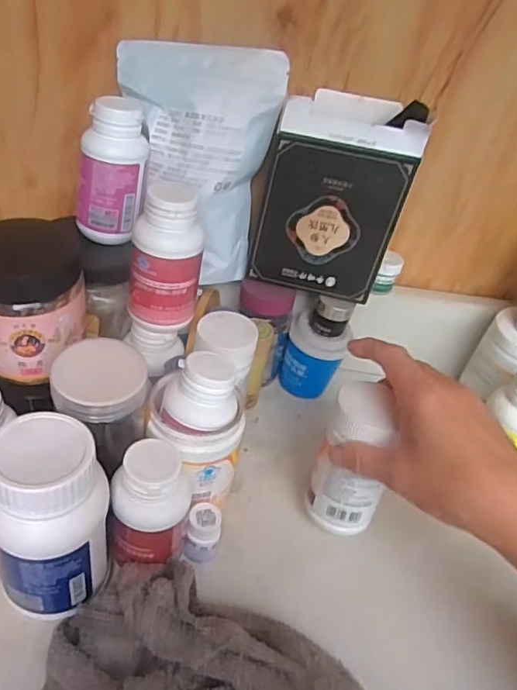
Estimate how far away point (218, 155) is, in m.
0.437
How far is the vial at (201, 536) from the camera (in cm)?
41.1
